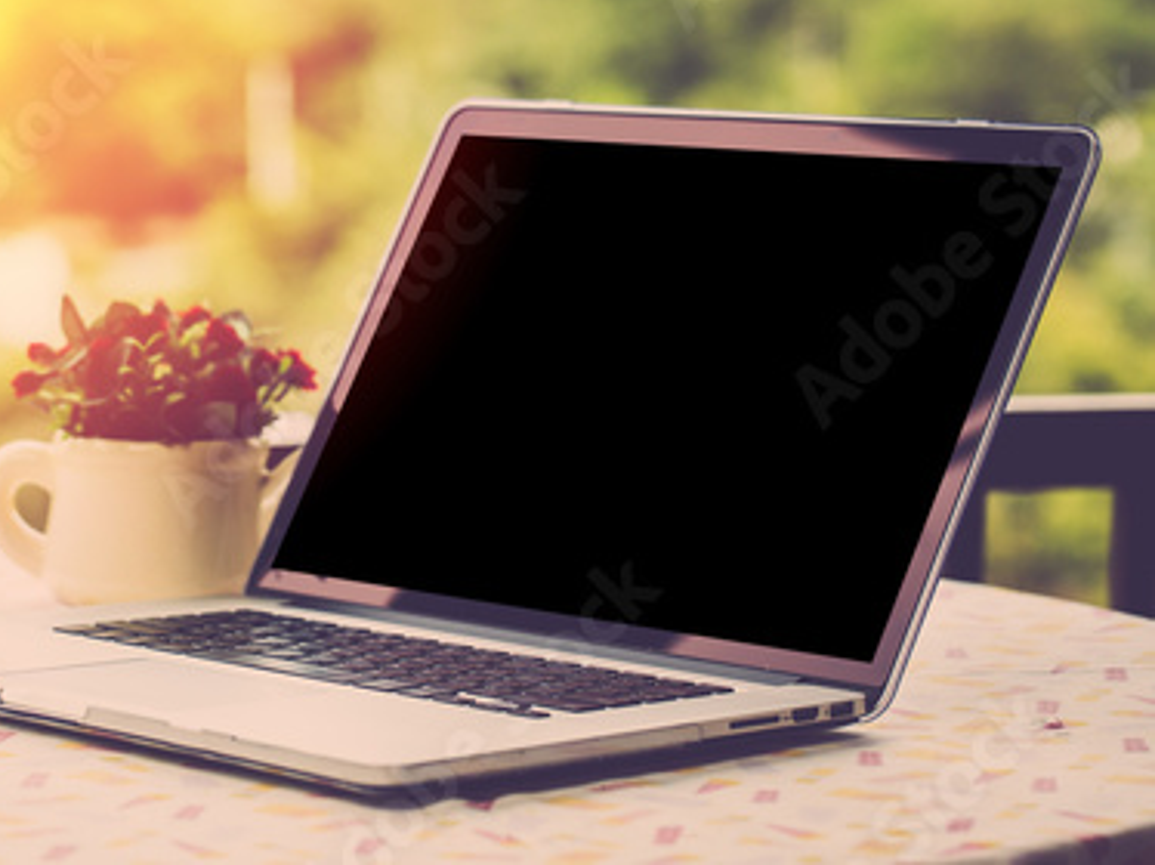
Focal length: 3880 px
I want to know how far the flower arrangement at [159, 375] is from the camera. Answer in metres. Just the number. 1.74
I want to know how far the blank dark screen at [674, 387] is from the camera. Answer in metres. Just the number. 1.62
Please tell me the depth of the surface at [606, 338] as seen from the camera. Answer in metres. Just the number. 1.65
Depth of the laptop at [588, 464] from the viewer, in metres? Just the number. 1.62
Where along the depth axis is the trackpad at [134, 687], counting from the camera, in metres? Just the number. 1.46
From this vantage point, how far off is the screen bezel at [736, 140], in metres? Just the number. 1.64
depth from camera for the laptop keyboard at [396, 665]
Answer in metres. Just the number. 1.51
